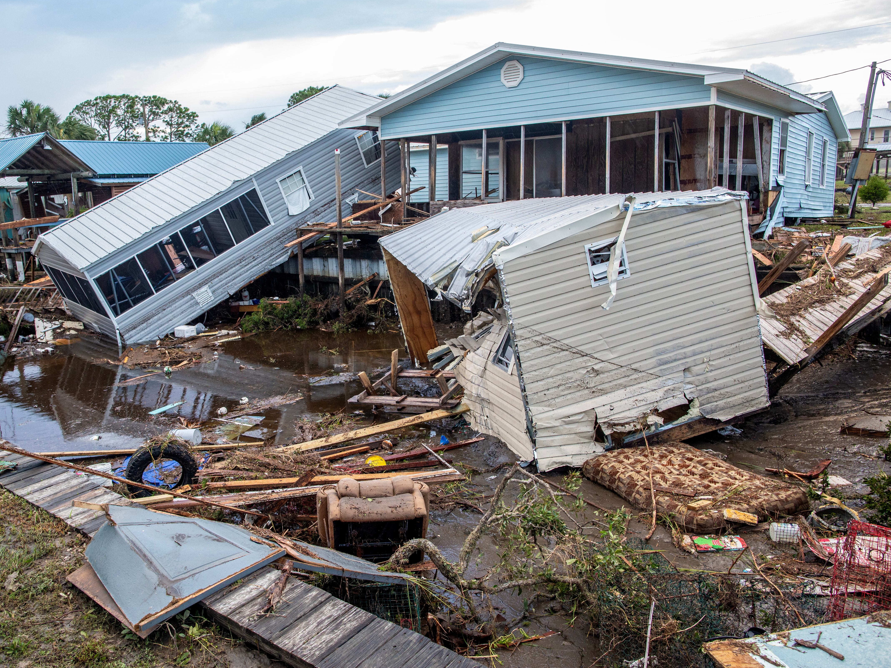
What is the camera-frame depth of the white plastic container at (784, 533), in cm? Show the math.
Edges: (768, 531), (801, 533)
Real span across the view ≈ 33.3 cm
Apparent span = √((801 - 768)² + (533 - 531)²) = 33 px
Focal length ≈ 640 px
Depth = focal length · real span / apparent span = 640 · 33.3 / 33 = 645.8 cm
